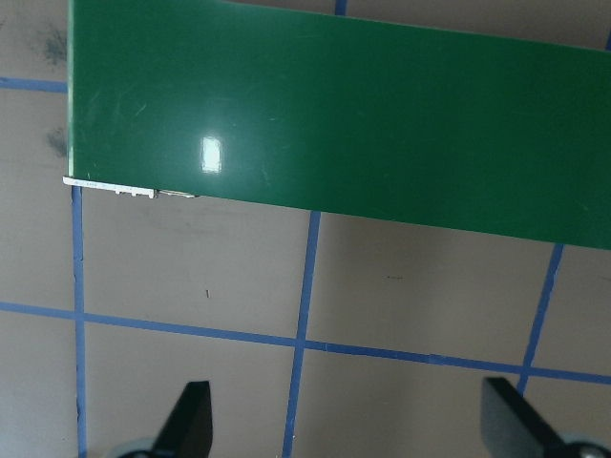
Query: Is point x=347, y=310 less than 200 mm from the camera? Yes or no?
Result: no
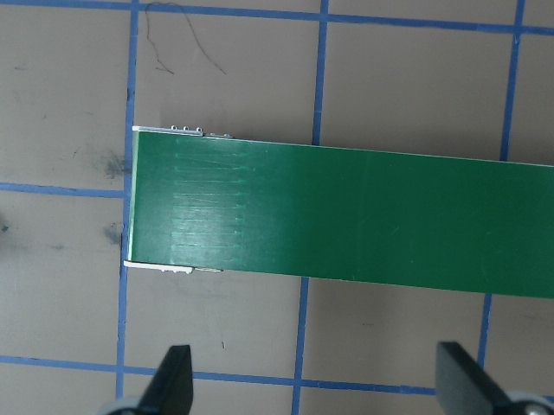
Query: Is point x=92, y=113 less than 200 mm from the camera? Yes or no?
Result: no
